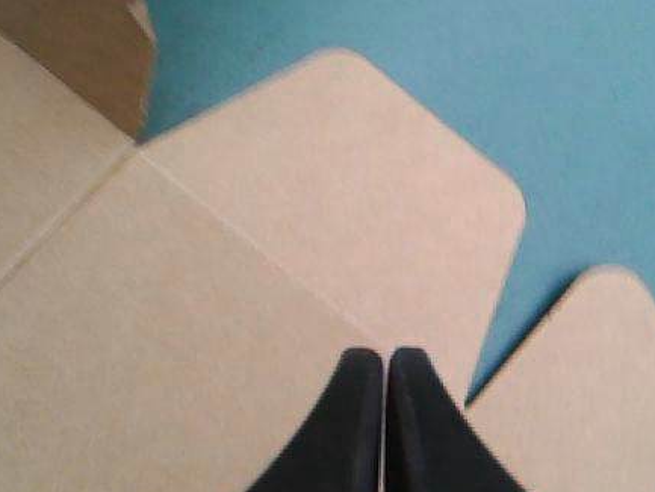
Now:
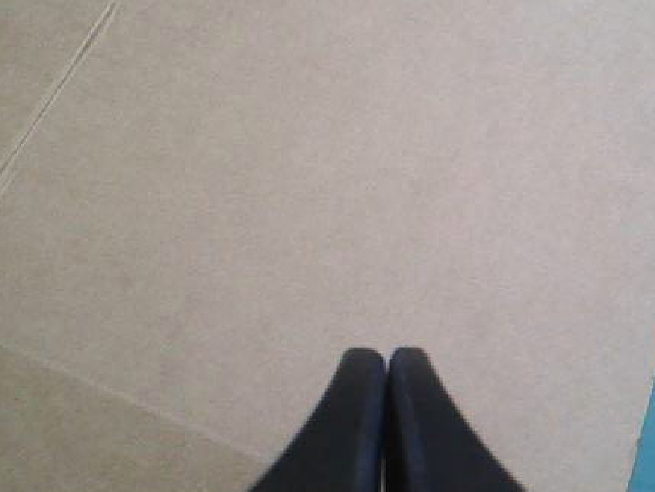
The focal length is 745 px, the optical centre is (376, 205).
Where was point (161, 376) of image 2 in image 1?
out of view
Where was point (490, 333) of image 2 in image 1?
out of view
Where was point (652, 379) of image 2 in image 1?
out of view
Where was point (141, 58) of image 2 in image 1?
out of view
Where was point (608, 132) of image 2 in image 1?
out of view
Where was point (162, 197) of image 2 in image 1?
out of view
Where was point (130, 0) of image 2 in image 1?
out of view
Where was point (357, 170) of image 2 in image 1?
out of view
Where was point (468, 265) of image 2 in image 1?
out of view
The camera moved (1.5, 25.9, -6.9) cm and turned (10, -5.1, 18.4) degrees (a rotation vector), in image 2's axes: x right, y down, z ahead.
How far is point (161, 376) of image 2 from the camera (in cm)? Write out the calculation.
In image 1: out of view, so can't triangulate
Depth ≈ 28.9 cm
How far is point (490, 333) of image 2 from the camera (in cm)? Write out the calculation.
In image 1: out of view, so can't triangulate
Depth ≈ 30.2 cm
